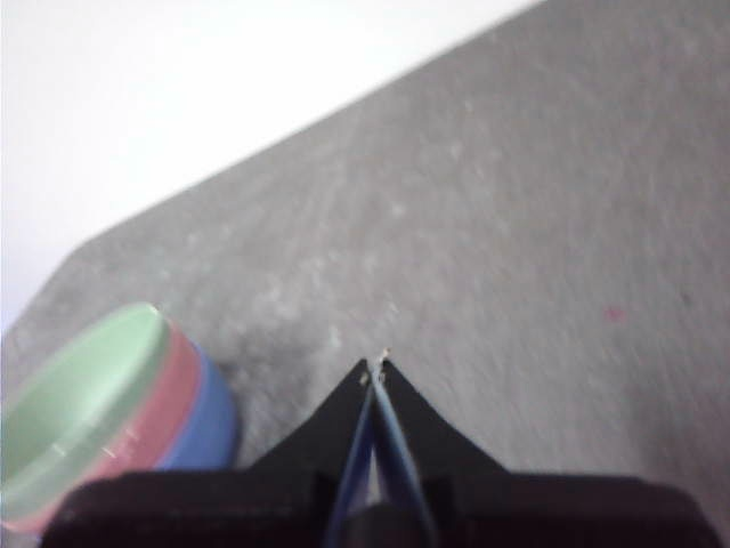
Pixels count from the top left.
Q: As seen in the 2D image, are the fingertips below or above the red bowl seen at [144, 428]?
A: Above
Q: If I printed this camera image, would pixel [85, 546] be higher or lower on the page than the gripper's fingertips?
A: Lower
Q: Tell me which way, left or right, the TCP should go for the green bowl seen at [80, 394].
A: left
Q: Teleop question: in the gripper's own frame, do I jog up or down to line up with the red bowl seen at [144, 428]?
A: down
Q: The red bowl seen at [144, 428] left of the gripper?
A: Yep
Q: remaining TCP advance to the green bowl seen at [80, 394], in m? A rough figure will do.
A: 0.22
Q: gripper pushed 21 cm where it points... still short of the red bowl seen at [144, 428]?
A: Nope
